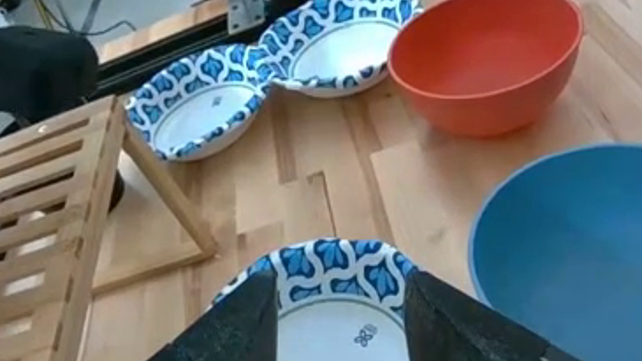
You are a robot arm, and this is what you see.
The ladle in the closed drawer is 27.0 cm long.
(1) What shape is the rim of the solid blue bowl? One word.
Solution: Round
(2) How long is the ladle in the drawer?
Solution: 27.0 cm
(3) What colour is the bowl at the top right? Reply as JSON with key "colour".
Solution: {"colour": "red"}
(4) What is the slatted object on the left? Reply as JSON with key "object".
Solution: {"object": "wooden rack"}
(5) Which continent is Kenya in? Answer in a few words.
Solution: Africa
(6) I'd like the distance from the camera to pixel 335,263. (in meters)
Solution: Roughly 0.401 metres.
